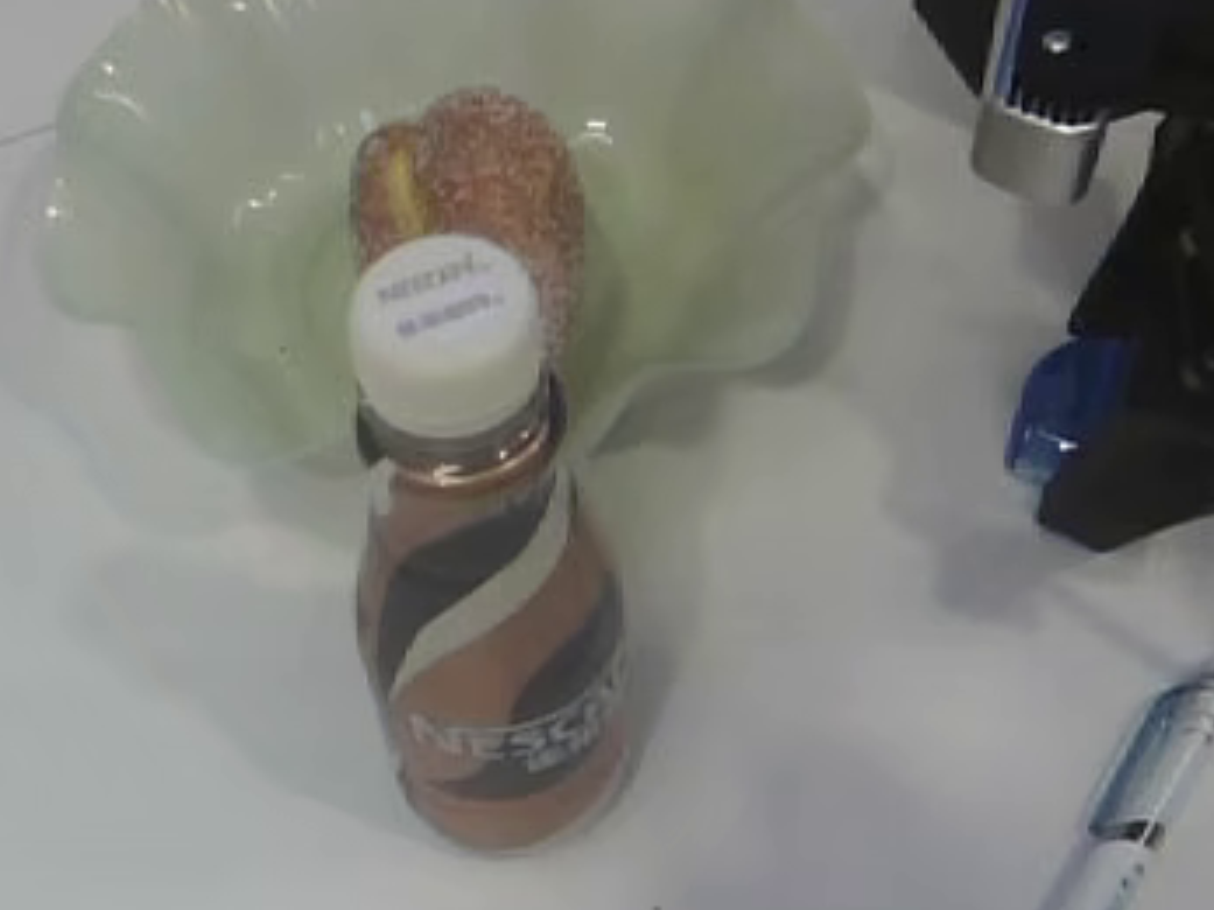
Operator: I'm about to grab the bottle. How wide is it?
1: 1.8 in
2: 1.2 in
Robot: 1
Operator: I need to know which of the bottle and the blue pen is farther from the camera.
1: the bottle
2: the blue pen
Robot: 2
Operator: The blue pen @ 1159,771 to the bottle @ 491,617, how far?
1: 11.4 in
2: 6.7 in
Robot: 2
